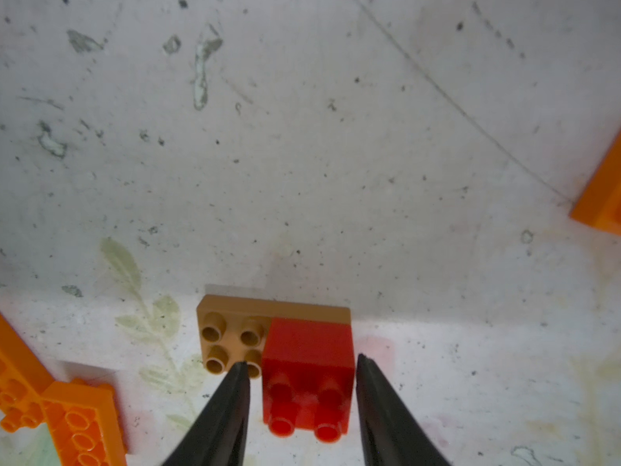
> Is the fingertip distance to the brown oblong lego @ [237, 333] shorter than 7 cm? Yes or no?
Yes
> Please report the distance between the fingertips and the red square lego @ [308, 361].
The red square lego @ [308, 361] is 0.4 in away.
